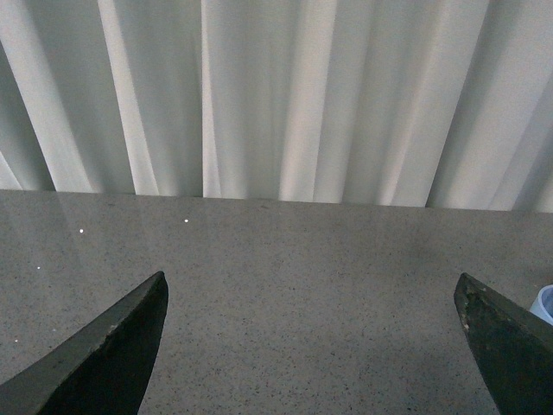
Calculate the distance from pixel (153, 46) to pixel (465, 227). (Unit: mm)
614 mm
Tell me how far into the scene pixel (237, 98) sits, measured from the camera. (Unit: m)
0.569 m
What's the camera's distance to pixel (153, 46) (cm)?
53.2 cm
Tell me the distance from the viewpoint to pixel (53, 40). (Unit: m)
0.531 m
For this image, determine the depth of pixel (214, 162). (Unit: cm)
63.6 cm
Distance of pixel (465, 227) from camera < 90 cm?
yes
